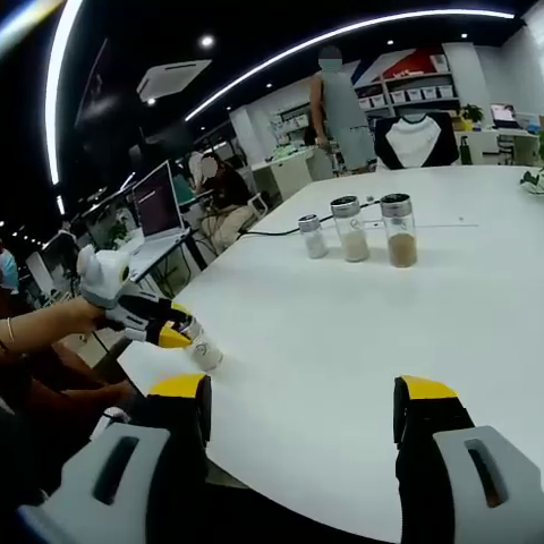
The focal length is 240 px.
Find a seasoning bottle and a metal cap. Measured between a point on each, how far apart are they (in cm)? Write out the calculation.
Seasoning bottle: pixel (346, 206), depth ~ 41.3 cm
Metal cap: pixel (397, 204), depth ~ 35.2 cm
Difference in the image plane ~ 7.4 cm
Depth difference = 41.3 - 35.2 = 6.1 cm
Straight-line distance = sqrt(difference in the image plane**2 + depth difference**2) = sqrt(7.4**2 + 6.1**2) = 9.6 cm
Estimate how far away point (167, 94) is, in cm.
242.1
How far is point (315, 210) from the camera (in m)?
0.823
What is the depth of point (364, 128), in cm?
175.3
